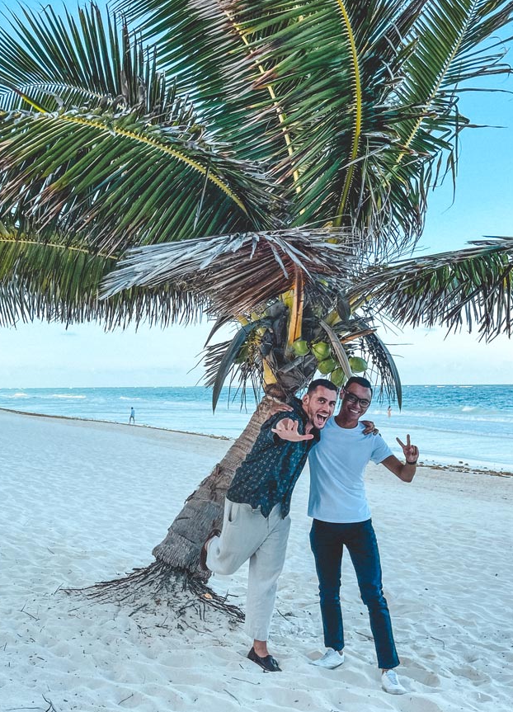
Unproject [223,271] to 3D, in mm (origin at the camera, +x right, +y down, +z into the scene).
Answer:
(-175, -455, 3418)

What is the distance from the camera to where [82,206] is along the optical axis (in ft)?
13.1

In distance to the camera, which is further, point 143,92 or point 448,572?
point 448,572

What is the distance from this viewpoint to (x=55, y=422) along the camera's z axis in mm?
28713

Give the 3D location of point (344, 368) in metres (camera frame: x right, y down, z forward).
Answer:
(0.48, 0.07, 3.55)

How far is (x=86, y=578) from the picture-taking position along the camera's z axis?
5.36 metres

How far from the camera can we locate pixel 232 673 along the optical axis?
358cm

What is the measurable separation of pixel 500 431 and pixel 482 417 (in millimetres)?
9255

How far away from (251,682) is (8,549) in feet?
11.3

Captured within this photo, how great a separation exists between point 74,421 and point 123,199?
28738mm

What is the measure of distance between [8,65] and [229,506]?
321 centimetres

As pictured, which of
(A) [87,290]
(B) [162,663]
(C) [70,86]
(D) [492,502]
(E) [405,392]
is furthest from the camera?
(E) [405,392]

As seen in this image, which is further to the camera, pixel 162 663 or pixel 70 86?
pixel 70 86

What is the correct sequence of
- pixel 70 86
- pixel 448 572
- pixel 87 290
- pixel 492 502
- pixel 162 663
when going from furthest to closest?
1. pixel 492 502
2. pixel 448 572
3. pixel 87 290
4. pixel 70 86
5. pixel 162 663

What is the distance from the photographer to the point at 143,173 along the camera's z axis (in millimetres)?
3873

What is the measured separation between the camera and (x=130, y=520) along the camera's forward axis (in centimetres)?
821

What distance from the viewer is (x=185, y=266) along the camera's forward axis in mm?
3049

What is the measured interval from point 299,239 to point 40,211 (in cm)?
216

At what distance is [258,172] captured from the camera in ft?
12.9

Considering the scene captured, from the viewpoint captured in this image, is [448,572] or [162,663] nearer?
[162,663]

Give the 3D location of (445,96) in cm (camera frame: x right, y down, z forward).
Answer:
(126, -173, 428)

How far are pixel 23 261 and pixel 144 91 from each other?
5.34 ft

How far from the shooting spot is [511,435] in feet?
103
